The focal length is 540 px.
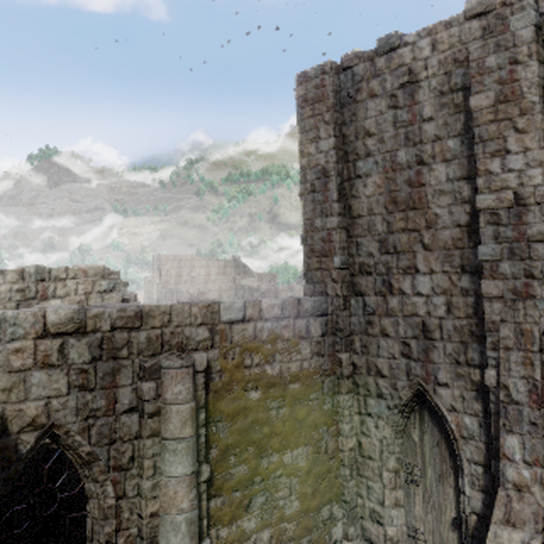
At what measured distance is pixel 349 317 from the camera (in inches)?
535

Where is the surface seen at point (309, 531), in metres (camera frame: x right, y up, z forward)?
(0.84, -5.69, 12.76)

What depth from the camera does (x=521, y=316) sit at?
392 inches

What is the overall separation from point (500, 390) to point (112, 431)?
6.96m

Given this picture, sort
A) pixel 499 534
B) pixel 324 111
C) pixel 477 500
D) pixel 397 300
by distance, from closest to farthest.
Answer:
pixel 499 534 → pixel 477 500 → pixel 397 300 → pixel 324 111

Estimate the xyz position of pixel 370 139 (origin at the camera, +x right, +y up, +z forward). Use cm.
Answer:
(239, 325, 1287)

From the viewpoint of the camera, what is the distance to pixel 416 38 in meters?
11.8

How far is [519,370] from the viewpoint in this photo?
32.5 feet

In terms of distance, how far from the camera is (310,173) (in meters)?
14.0

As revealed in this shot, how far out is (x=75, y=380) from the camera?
926 cm

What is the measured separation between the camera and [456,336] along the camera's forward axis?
11.4m

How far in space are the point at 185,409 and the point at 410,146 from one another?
7328 millimetres

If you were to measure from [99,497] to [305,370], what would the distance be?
16.7ft

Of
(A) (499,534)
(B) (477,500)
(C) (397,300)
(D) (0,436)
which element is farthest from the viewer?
(C) (397,300)

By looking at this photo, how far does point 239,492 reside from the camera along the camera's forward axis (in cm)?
1148

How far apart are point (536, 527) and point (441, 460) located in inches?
110

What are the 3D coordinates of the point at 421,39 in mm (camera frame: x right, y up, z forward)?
(3363, 5257, 11702)

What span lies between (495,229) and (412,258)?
225 cm

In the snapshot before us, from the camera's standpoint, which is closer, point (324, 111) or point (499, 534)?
point (499, 534)

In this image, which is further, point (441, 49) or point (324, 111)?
point (324, 111)

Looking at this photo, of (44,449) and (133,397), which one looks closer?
(133,397)

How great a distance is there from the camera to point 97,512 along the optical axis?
9739 mm

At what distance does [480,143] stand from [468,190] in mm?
1062
